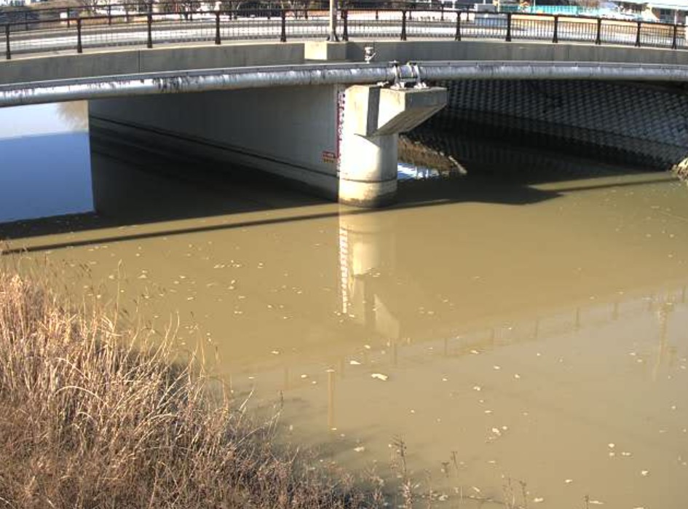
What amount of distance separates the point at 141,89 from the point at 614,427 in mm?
10339

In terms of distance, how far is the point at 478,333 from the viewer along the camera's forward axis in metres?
12.2

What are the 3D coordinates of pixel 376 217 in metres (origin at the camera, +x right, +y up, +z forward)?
(0.67, 0.76, 18.50)

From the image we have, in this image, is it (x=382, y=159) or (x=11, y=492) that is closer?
(x=11, y=492)

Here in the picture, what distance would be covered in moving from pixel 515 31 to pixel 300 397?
63.2ft

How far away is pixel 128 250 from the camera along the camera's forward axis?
15773 mm

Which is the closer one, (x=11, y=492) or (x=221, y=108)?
(x=11, y=492)

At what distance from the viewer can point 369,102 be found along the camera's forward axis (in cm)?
1816

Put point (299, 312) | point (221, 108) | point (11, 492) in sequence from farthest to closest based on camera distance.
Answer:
point (221, 108), point (299, 312), point (11, 492)

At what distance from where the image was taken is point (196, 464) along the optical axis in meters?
6.32

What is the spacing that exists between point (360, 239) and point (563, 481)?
928cm

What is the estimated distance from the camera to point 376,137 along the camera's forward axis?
1852 cm

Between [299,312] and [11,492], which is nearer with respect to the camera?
[11,492]

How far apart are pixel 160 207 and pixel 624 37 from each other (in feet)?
55.7

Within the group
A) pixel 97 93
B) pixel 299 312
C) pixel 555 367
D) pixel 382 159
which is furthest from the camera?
pixel 382 159

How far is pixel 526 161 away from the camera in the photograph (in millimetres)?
25719

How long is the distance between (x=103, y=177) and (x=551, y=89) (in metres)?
14.6

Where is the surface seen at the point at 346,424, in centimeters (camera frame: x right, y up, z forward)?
(2, -173, 921)

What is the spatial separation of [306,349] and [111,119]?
18710mm

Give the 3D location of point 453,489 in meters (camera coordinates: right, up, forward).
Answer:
(0.96, -2.07, 7.96)

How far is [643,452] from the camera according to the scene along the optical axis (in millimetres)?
8766

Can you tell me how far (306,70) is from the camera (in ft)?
58.6

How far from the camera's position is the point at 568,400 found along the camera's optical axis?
9930 mm
